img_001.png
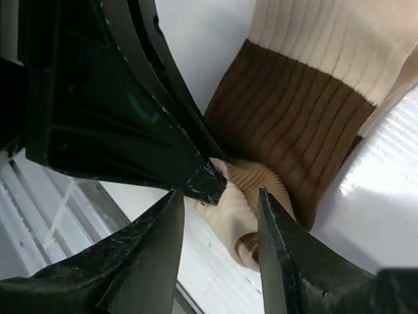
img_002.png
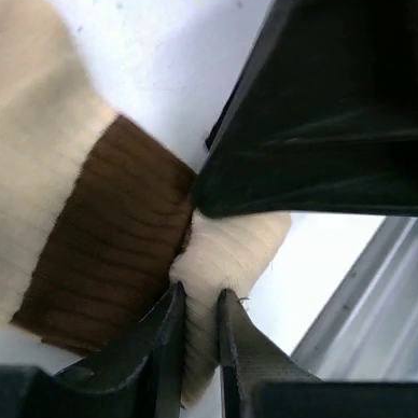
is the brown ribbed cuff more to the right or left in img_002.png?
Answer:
Left.
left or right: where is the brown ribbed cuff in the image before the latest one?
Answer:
Right.
